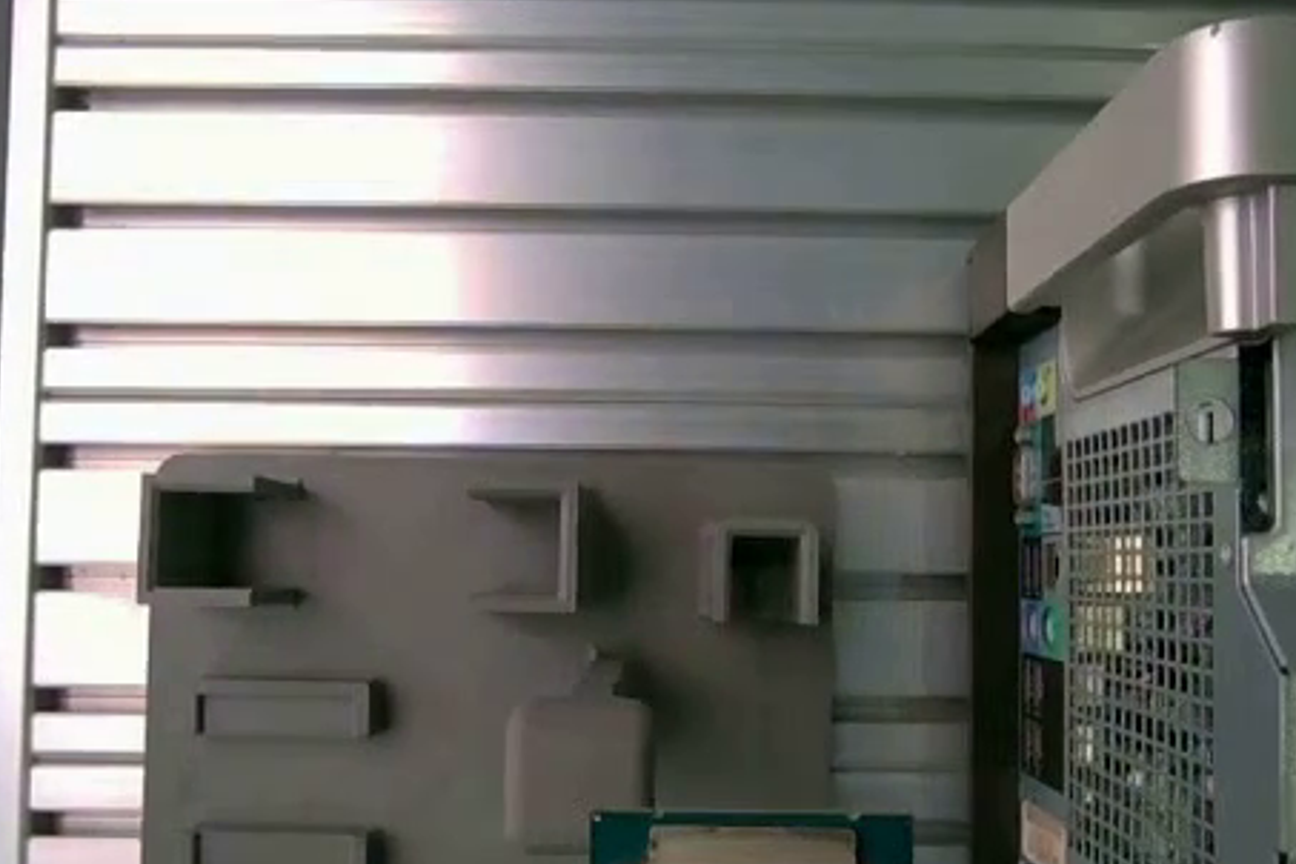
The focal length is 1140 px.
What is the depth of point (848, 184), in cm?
37.4
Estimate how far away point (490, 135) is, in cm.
37.4
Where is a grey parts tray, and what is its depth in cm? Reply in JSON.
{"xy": [430, 659], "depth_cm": 36.0}
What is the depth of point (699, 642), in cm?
36.2
